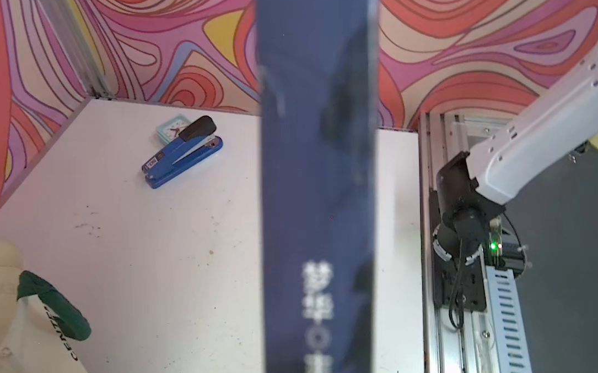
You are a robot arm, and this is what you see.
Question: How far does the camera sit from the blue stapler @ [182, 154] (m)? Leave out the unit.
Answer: 0.666

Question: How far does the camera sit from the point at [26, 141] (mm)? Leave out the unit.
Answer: 729

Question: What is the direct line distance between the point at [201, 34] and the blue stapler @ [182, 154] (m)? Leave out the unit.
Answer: 0.238

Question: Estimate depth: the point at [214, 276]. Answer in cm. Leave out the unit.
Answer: 54.6

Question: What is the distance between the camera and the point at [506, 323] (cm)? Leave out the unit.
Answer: 48.0

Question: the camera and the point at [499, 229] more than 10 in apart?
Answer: Yes

